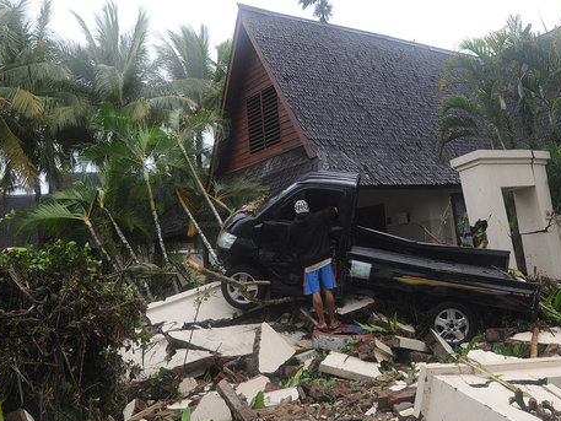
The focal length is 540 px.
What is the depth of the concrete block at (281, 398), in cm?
549.0
